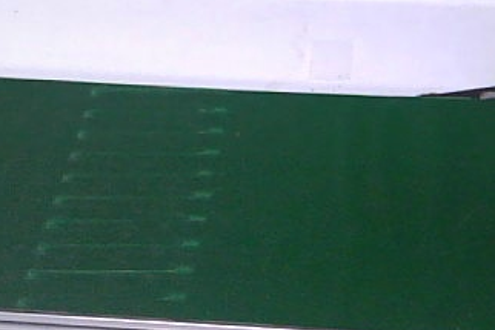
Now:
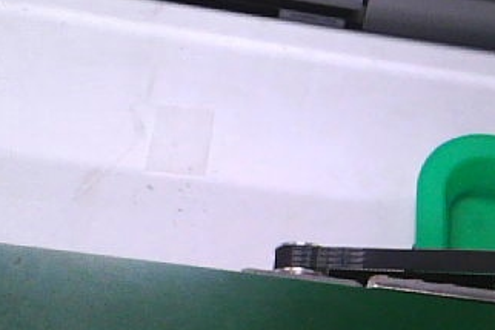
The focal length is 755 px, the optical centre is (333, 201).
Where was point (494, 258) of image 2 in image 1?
out of view
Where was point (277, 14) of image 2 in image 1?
out of view
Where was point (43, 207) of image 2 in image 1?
hidden
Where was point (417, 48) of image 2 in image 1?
out of view
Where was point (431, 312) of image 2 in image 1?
out of view
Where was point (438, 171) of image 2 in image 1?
out of view
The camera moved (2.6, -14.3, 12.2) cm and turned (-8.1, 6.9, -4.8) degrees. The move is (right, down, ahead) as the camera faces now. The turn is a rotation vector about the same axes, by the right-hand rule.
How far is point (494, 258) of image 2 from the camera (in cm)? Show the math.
In image 1: out of view, so can't triangulate
Depth by eye ≈ 30.7 cm
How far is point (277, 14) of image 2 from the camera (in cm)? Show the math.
In image 1: out of view, so can't triangulate
Depth by eye ≈ 43.5 cm
